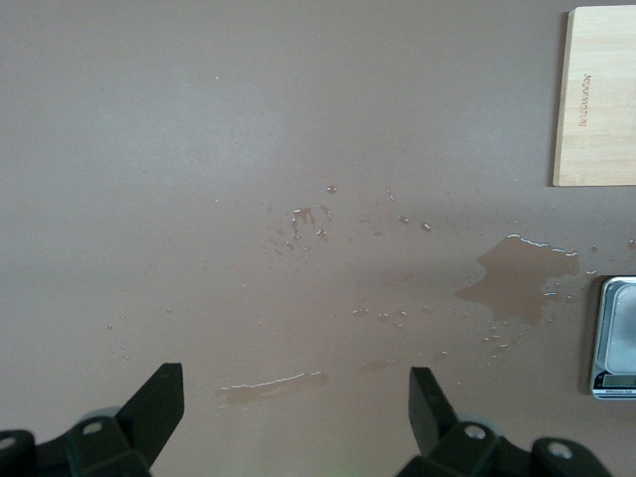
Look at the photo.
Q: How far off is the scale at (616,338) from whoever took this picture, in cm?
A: 57.7cm
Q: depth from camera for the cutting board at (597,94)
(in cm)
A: 53.9cm
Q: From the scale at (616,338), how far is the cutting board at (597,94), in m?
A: 0.360m
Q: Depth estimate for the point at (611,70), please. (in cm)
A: 53.3cm
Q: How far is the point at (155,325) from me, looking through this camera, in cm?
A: 62.1cm
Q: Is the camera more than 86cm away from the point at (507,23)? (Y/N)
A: N
